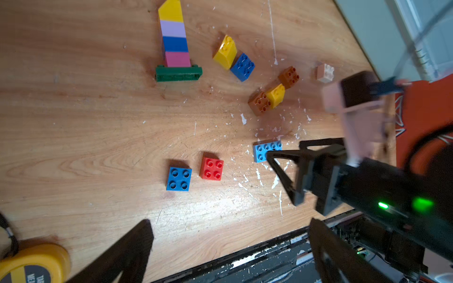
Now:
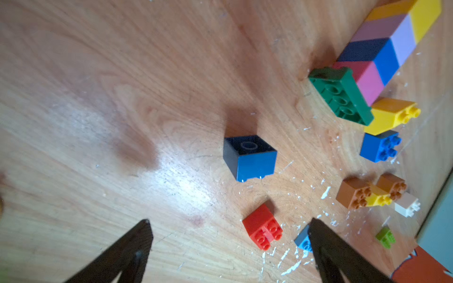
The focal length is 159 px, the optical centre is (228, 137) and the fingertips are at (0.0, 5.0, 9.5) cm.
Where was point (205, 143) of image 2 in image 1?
[133, 154]
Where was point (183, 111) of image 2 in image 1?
[108, 150]
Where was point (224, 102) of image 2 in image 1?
[123, 130]
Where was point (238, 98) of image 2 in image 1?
[129, 122]
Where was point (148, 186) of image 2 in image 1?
[124, 196]
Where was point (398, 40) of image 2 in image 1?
[168, 32]
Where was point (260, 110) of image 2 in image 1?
[146, 116]
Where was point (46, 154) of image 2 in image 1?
[64, 214]
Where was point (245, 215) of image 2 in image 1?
[198, 171]
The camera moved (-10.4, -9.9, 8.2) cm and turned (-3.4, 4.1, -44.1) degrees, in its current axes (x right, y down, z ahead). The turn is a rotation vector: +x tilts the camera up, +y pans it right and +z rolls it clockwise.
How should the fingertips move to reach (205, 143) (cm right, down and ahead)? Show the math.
Same point in image 1: (133, 154)
Lens distortion: small
Without the rotation = (133, 154) rotated by (3.4, -4.1, 44.1) degrees = (136, 67)
Shift in y = 67 − 143 = -76 px
Pixels from centre = 67 − 137 = -70 px
Depth = (focal length × move down − pixels from centre × move ahead) / shift = (159 × (-9.9) − (-70) × 8.2) / (-76) = (-1574.1 − (-574)) / (-76) = -1000.1 / (-76) = 13.2 cm
Right of the camera = (x − centre x) × depth / focal length = (205 − 228) × 13.2 / 159 = -1.9 cm
Down from the camera = (y − centre y) × depth / focal length = (143 − 137) × 13.2 / 159 = 0.5 cm
Offset = (right, down, depth) − fingertips = (-1.9, 0.5, 13.2) − (0.0, 5.0, 9.5) = (-1.9, -4.5, 3.7) cm
Between the fingers? no
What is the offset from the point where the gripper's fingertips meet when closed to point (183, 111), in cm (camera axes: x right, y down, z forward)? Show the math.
Same point in image 1: (108, 150)
Lens distortion: small
Without the rotation = (108, 150) rotated by (3.4, -4.1, 44.1) degrees = (119, 44)
Shift in y = 44 − 111 = -67 px
Pixels from centre = 44 − 137 = -93 px
Depth = (focal length × move down − pixels from centre × move ahead) / shift = (159 × (-9.9) − (-93) × 8.2) / (-67) = (-1574.1 − (-762.6)) / (-67) = -811.5 / (-67) = 12.1 cm
Right of the camera ≈ -3.4 cm
Down from the camera ≈ -1.8 cm
Offset = (right, down, depth) − fingertips = (-3.4, -1.8, 12.1) − (0.0, 5.0, 9.5) = (-3.4, -6.8, 2.6) cm
Between the fingers? no
